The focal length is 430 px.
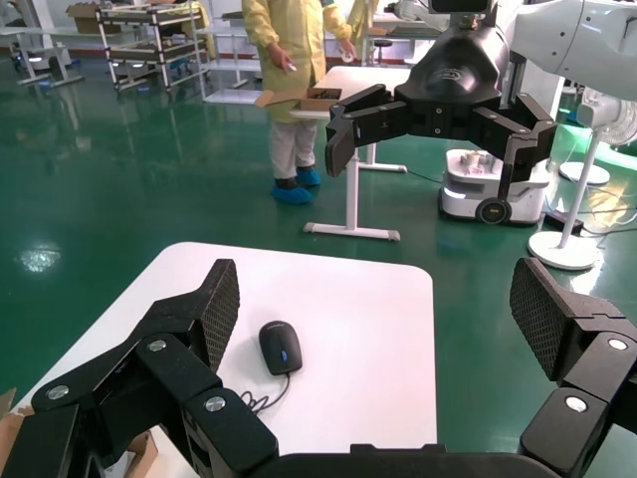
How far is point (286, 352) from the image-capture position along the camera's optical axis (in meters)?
0.675

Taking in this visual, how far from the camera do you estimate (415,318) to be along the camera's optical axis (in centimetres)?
78.3

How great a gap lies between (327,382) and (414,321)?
0.207m

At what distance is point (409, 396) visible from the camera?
2.113 ft

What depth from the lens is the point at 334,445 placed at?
22.72 inches

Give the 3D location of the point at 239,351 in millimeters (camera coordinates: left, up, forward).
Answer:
(130, -186, 725)

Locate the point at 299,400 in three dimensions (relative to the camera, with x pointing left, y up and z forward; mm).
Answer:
(28, -239, 640)

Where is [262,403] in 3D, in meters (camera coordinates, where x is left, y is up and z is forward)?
(0.081, -0.239, 0.632)

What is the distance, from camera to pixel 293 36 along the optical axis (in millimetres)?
1945

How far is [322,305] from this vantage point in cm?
81.6

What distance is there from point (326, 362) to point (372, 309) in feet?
0.499

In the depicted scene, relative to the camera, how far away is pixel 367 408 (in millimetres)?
627

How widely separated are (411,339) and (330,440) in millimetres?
234

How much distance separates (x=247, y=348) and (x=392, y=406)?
0.843 feet

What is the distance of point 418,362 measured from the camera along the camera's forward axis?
2.292 ft

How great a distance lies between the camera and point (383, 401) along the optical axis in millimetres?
637
